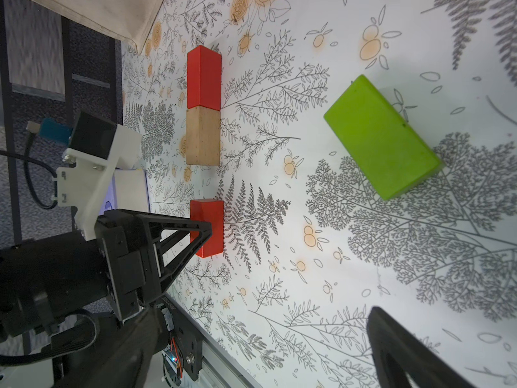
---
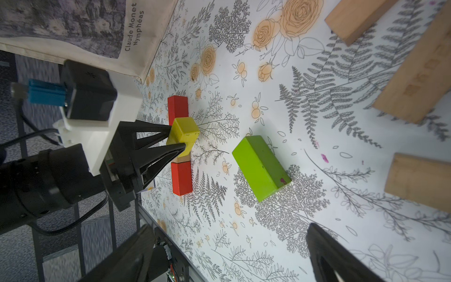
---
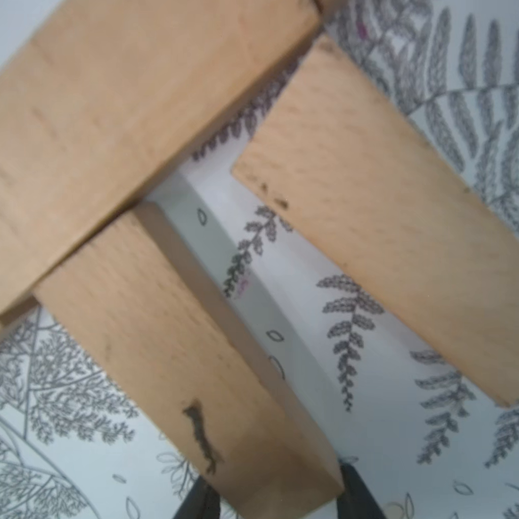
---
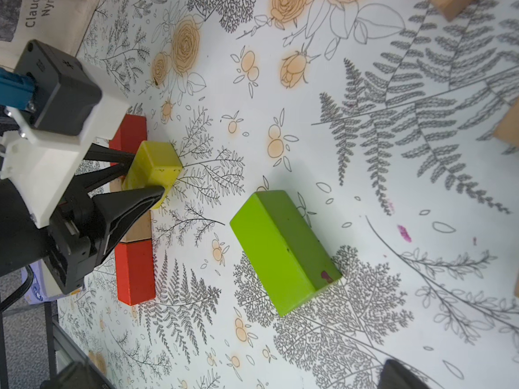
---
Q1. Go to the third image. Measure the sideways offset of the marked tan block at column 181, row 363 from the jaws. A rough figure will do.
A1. left by 2 cm

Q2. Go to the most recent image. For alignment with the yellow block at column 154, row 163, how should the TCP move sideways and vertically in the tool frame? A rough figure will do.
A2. left by 7 cm; up by 0 cm

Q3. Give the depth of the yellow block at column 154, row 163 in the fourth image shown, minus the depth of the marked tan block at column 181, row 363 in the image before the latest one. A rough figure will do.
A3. 19 cm

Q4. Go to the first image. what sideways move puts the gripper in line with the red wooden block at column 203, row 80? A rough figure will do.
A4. left by 6 cm

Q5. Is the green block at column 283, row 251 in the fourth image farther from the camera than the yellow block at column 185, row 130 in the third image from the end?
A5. no

